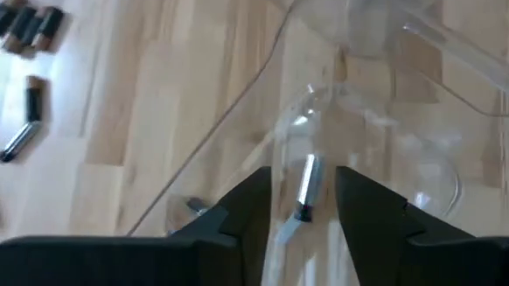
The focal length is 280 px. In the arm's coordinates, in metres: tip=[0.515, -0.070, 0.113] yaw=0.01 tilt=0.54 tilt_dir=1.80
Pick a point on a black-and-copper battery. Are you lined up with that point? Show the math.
Black-and-copper battery: at (49, 27)
Where the gripper would land: (314, 181)
Error right in the picture ≈ -0.243 m
Error up in the picture ≈ 0.142 m
Picture right, in the arm's axes = (cos(yaw), sin(yaw)) = (cos(0.01), sin(0.01)) = (1.000, 0.010)
Picture up, in the arm's axes = (-sin(yaw), cos(yaw)) = (-0.010, 1.000)
Move = error right × picture right + error up × picture up = -0.243 × (1.000, 0.010) + 0.142 × (-0.010, 1.000) = (-0.244, 0.140) m
Target = tip + move = (0.515, -0.070) + (-0.244, 0.140) = (0.271, 0.070) m
Distance to move = √((-0.244)² + 0.140²) = 0.281 m
Lined up (within 0.02 m)? 0.281 ≥ 0.02, so no
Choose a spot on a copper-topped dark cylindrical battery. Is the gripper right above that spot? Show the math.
Copper-topped dark cylindrical battery: at (14, 46)
Where the gripper would land: (314, 181)
Error right in the picture ≈ -0.281 m
Error up in the picture ≈ 0.127 m
Picture right, in the arm's axes = (cos(yaw), sin(yaw)) = (cos(0.01), sin(0.01)) = (1.000, 0.010)
Picture up, in the arm's axes = (-sin(yaw), cos(yaw)) = (-0.010, 1.000)
Move = error right × picture right + error up × picture up = -0.281 × (1.000, 0.010) + 0.127 × (-0.010, 1.000) = (-0.282, 0.124) m
Target = tip + move = (0.515, -0.070) + (-0.282, 0.124) = (0.233, 0.054) m
Distance to move = √((-0.282)² + 0.124²) = 0.308 m
Lined up (within 0.02 m)? 0.308 ≥ 0.02, so no
